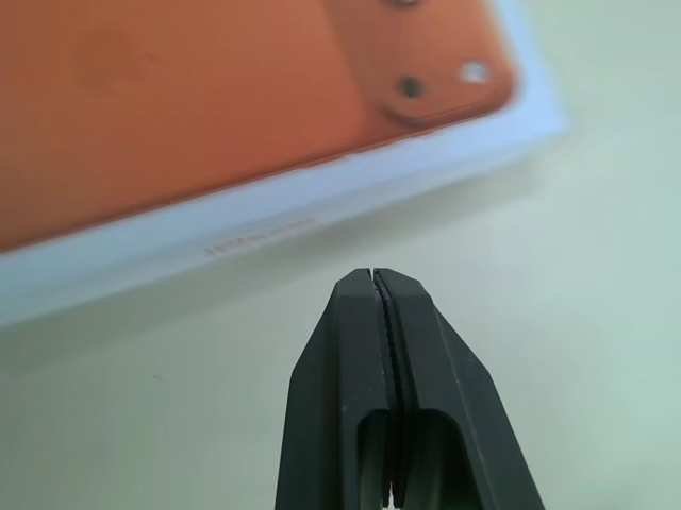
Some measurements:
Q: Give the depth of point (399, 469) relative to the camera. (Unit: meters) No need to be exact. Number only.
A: 0.07
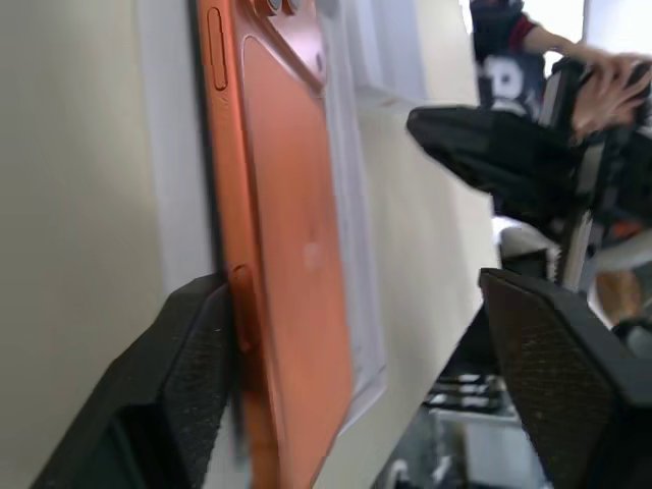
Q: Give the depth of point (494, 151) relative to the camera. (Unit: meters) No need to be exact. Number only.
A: 0.16
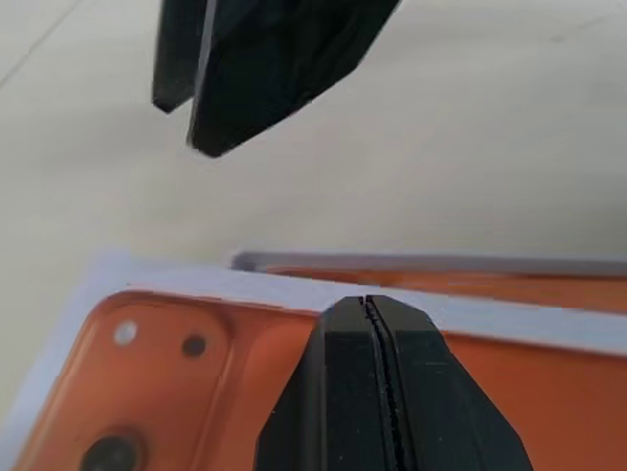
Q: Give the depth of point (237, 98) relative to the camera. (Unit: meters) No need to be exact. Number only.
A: 0.11
